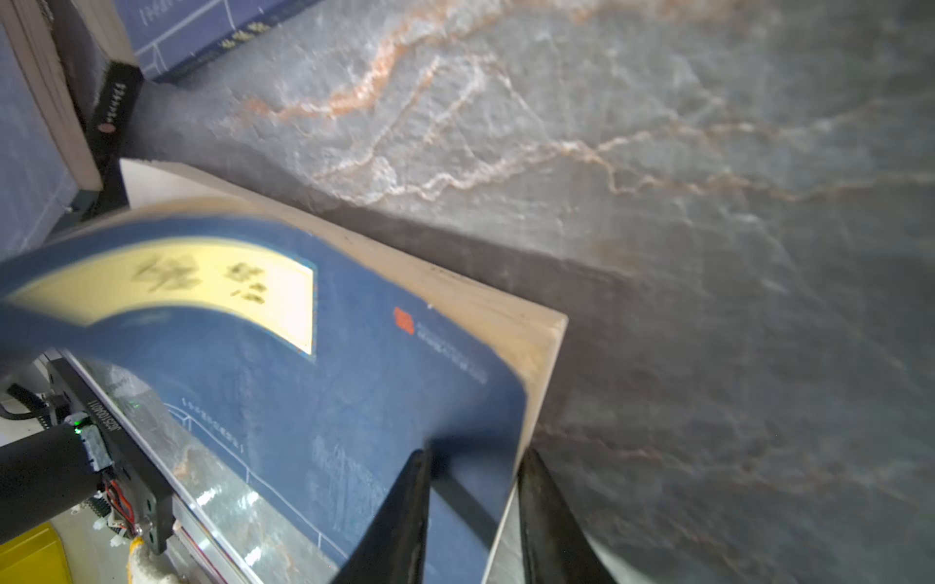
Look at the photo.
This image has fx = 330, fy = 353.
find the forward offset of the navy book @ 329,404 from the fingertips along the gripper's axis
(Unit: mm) 21 millimeters
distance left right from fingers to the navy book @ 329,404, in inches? 1.9 inches left
